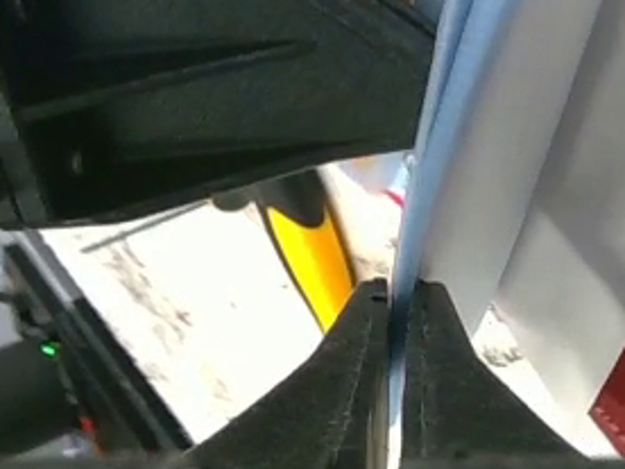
<question>What's the depth of the spot at pixel column 41, row 288 in this frame?</question>
<answer>Somewhere near 55.6 cm.</answer>
<question>how far away is the spot at pixel column 35, row 132 from the camera in this shot</question>
<answer>Estimated at 15.2 cm.</answer>
<question>I need the actual distance from the spot at pixel column 546, row 137 to the spot at pixel column 494, row 390, not the on-screen one.</question>
<answer>They're about 6.7 cm apart.</answer>
